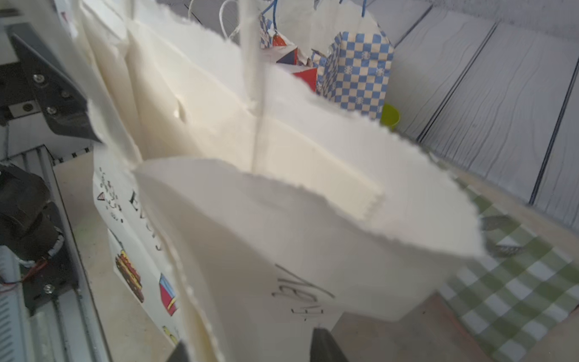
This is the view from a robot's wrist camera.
Kindly provide the distance between the surface at (319,337) and the surface at (562,17). Answer: roughly 62.3 centimeters
Give the 3D distance separating the surface at (547,198) and the surface at (477,282). Answer: roughly 23.5 centimeters
Quick one: depth of the surface at (574,98)? Answer: roughly 48.7 centimeters
distance camera the surface at (547,198) Answer: roughly 54.6 centimeters
Looking at this photo, is the surface at (459,77) or the surface at (26,245) farther from where the picture was taken? Answer: the surface at (459,77)
